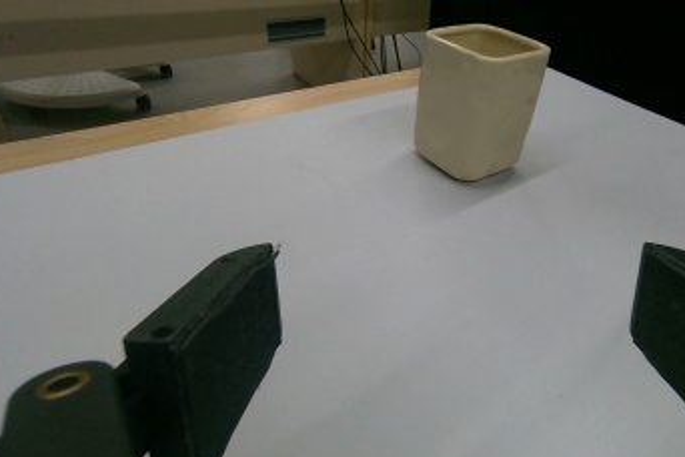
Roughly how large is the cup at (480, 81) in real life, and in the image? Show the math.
Physical size ≈ 13.6 cm
Edge pixels: (462, 179), (491, 26)
Size in pixels = √((491 - 462)² + (179 - 26)²) = 156 px
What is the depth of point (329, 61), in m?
1.833
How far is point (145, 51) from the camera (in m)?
1.234
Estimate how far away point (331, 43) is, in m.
1.757
